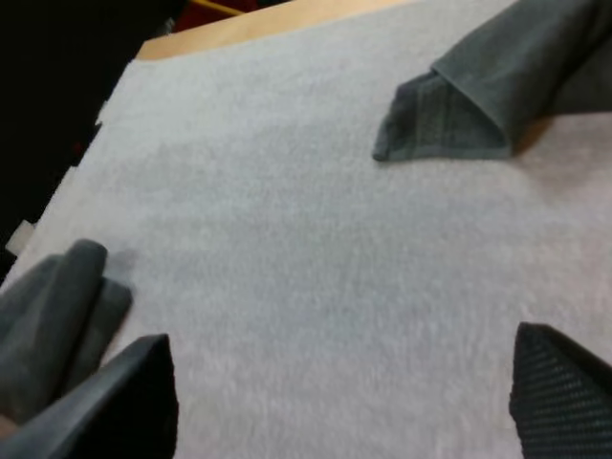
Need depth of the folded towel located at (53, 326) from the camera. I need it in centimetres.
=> 50.7 centimetres.
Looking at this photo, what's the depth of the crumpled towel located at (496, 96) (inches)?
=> 16.1 inches.
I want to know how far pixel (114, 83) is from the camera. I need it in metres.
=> 0.938 metres.
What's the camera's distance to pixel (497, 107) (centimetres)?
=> 40.6 centimetres.
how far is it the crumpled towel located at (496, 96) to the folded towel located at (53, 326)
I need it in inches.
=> 16.0 inches.
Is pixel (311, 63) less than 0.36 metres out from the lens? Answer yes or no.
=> No.
